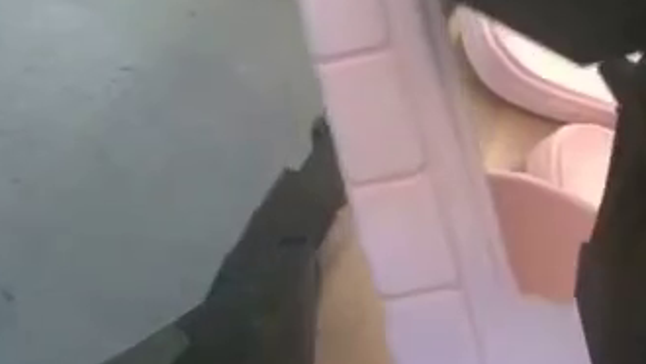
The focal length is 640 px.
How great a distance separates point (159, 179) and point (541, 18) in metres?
1.084

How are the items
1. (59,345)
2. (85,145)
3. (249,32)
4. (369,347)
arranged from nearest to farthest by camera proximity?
(369,347) < (59,345) < (85,145) < (249,32)

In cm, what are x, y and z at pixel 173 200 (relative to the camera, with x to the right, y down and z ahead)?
(-25.3, 3.2, 111.8)

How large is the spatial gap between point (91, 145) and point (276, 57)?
408mm

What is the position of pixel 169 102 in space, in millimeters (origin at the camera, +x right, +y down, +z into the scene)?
(-280, -146, 1206)

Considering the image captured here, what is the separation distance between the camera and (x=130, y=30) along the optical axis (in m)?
1.252

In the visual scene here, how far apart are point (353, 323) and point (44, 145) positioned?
0.970m

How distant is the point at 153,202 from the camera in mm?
1108

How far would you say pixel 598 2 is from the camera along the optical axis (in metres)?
0.087

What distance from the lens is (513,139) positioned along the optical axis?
12.96 inches

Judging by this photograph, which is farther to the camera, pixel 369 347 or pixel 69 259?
pixel 69 259

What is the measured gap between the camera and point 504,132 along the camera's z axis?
1.083 feet

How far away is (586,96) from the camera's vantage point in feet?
1.067

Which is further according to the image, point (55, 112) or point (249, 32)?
point (249, 32)

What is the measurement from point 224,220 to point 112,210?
18.1cm

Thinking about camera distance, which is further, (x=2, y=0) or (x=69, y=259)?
(x=2, y=0)

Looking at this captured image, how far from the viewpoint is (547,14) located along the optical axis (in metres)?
0.090

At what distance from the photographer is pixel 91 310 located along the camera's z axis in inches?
39.34

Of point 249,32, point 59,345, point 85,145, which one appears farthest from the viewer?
point 249,32

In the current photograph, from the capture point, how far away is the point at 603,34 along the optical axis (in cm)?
9.0

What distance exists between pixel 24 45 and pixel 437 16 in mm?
1225

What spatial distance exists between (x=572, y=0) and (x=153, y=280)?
1.021 metres

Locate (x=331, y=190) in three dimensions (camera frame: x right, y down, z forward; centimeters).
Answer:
(0.4, 0.3, 22.4)
